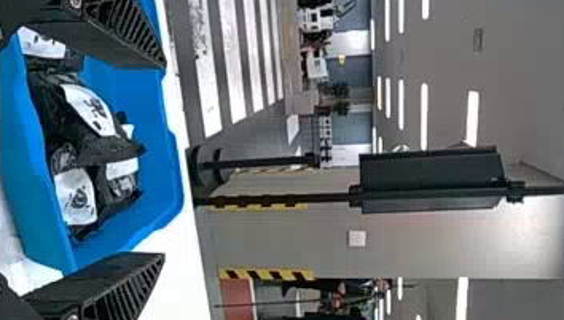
Operator: Point to any packets.
Robot: (86, 123)
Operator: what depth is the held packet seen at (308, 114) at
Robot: not in this picture
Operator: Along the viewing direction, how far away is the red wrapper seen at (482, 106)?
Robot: not in frame
